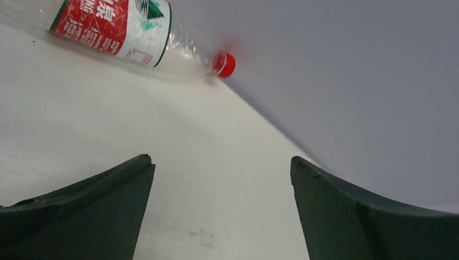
Is the bottle near (134, 29) left or right of the robot hand? left
Would you say the cap near (223, 62) is less than 10 cm from the gripper's fingertips? Return a boolean. false
Could you estimate how far the bottle near (134, 29) is from the camera, in cm? Roughly is fine. Just the number. 20
